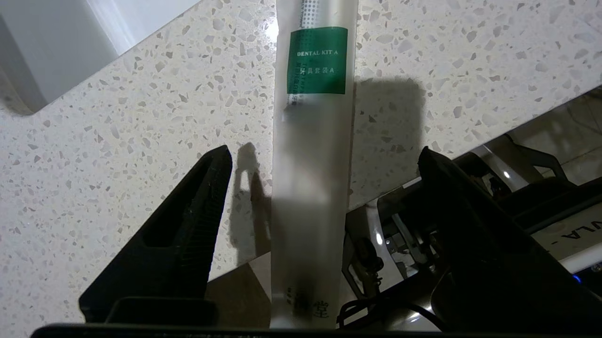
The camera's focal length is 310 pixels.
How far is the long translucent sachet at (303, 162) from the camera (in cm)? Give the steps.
Actual size ≈ 3.7 cm
Opposite edges: (272, 162), (350, 164)
Size in pixels = sqrt((350 - 272)^2 + (164 - 162)^2) = 78 px
Depth = focal length * actual size / size in pixels = 310 * 3.7 / 78 = 14.7 cm
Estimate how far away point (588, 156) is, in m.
0.90
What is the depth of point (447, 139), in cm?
14.6
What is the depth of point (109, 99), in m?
0.16
